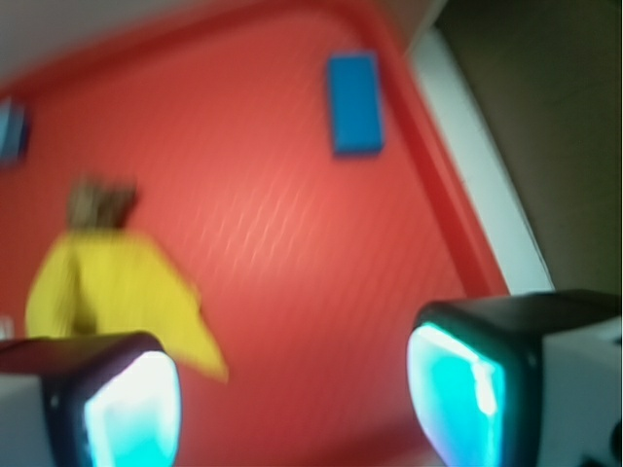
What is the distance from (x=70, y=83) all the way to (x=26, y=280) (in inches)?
5.22

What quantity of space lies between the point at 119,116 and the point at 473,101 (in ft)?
0.795

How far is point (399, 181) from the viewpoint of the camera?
0.203m

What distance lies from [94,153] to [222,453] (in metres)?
0.200

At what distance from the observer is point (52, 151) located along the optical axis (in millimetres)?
200

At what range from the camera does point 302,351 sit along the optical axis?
0.188m

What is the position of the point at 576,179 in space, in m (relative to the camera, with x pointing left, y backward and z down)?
(-0.159, -0.168, -0.033)

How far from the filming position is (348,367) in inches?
7.38

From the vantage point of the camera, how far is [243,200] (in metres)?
0.199

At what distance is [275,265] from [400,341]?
0.288 feet

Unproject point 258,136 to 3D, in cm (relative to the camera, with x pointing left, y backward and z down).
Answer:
(2.4, -20.6, -6.5)

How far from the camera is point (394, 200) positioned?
20.2cm

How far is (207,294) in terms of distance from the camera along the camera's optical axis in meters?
0.190

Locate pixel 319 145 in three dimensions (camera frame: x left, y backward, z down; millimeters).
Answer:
(-15, -206, -60)

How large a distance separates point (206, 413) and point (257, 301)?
2.78 inches

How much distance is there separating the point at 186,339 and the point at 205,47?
0.627 feet

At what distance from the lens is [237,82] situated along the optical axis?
0.210 m

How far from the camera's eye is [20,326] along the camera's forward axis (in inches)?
7.25
